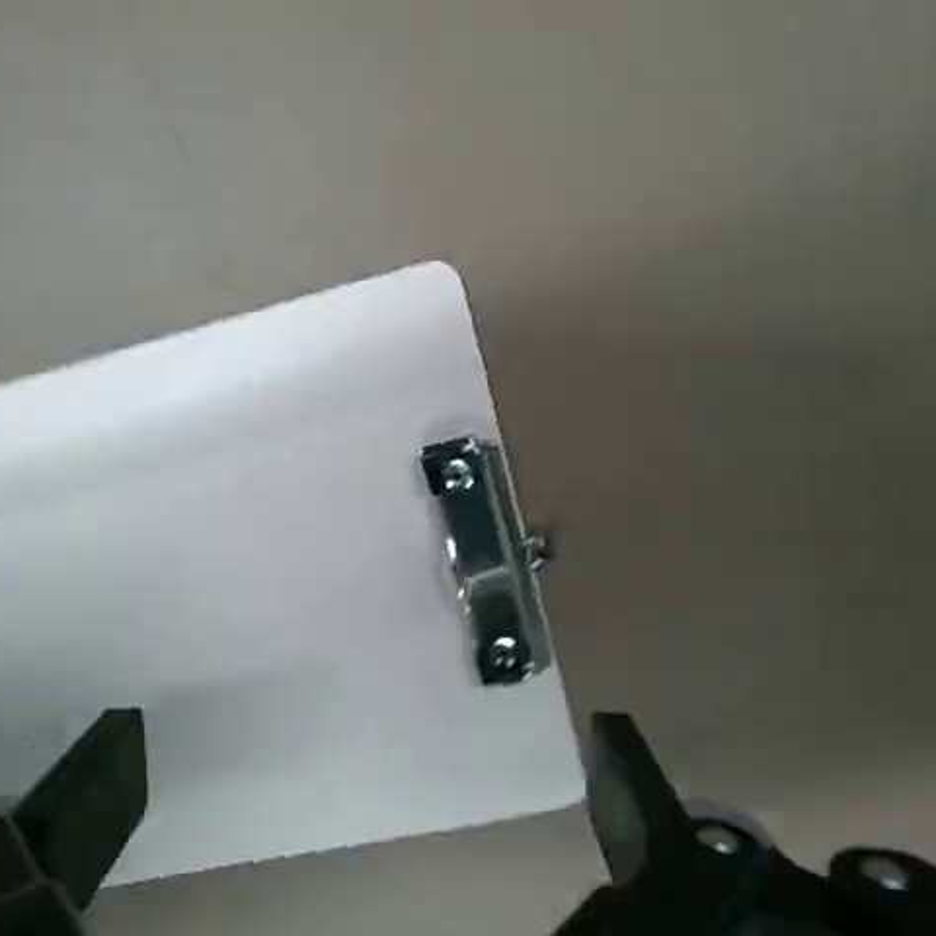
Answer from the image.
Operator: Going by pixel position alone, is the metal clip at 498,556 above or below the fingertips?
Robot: above
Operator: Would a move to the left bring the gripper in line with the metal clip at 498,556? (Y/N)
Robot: N
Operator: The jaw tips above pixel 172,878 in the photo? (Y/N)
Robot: Y
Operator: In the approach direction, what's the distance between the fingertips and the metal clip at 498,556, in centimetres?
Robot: 12.6
